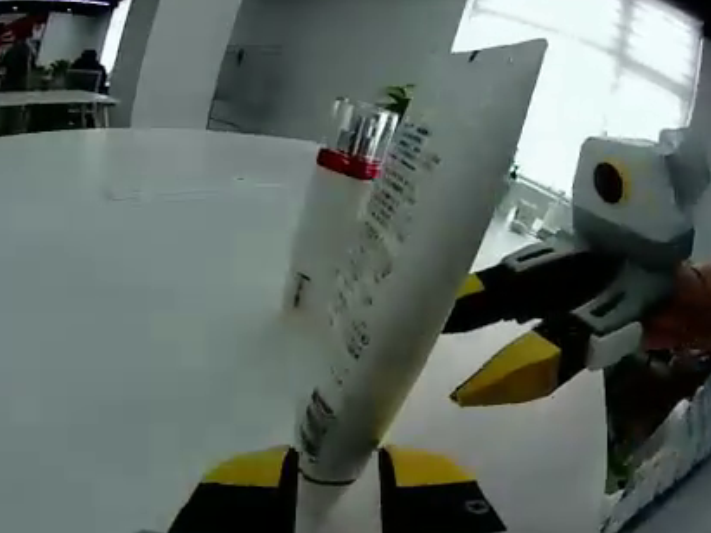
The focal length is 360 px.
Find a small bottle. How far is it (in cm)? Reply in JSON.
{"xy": [348, 163], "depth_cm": 22.1}
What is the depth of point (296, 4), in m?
2.56
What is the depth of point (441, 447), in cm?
19.6
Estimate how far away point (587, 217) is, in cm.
17.8
